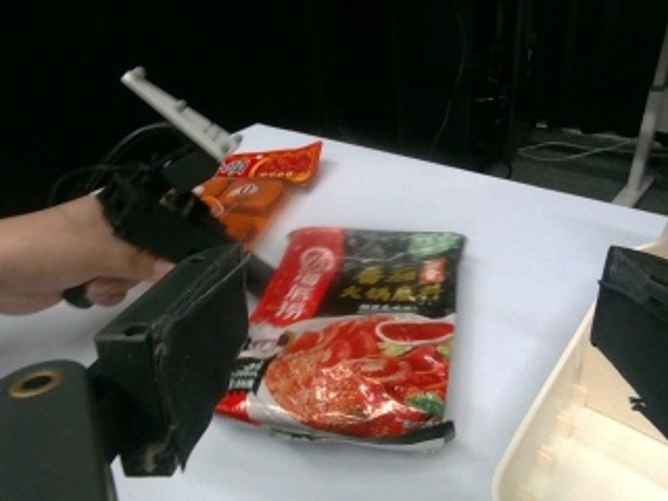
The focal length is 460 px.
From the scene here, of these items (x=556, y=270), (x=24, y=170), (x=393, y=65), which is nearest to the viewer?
(x=556, y=270)

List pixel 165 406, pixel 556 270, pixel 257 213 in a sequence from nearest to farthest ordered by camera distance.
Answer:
pixel 165 406 < pixel 556 270 < pixel 257 213

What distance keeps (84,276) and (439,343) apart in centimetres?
23.7

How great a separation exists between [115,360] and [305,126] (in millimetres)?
1804

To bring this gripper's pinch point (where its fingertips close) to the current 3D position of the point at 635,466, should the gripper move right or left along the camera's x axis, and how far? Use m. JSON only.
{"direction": "right", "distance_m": 0.133}

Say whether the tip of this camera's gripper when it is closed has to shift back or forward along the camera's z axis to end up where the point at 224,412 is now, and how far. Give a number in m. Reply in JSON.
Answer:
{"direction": "forward", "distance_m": 0.142}

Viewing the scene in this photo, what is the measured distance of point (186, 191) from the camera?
314mm

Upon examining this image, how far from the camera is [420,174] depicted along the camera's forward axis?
1.752 feet

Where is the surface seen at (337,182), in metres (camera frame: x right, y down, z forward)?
(0.005, -0.081, 0.545)

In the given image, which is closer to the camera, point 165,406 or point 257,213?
point 165,406

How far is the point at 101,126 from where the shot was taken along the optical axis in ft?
3.753

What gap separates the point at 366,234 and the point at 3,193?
941 millimetres

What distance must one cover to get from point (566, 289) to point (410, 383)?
0.170 m

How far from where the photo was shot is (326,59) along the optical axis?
1578mm

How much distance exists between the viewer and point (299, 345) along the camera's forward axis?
11.21 inches

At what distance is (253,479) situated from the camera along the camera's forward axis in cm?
25.1

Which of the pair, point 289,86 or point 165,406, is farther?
point 289,86

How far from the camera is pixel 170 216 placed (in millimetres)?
297

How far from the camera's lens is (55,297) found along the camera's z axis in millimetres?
331

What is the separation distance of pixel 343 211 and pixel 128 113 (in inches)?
37.03

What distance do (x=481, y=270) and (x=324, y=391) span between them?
0.189m

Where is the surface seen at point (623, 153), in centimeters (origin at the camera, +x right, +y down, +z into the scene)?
(125.0, -42.1, 184.8)

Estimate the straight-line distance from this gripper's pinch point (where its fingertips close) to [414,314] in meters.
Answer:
0.195

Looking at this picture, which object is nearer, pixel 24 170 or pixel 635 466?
pixel 635 466

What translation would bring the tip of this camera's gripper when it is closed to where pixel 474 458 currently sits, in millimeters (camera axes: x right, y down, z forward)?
(57, 106, 128)

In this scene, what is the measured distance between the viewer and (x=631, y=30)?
169.0 centimetres

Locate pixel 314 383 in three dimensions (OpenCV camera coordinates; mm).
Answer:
(-10, 73, 250)
